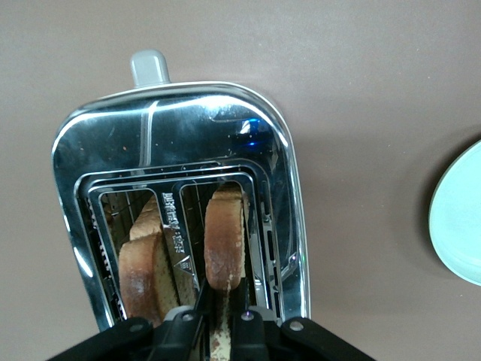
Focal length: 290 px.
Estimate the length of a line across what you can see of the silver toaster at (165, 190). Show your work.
Physical span ≈ 14.8 cm
Edges: (60, 201), (297, 177)
Span in the image = √((297 − 60)² + (201 − 177)²) = 238 px
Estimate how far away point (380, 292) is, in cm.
38.7
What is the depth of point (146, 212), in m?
0.189
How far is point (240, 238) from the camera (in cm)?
15.1
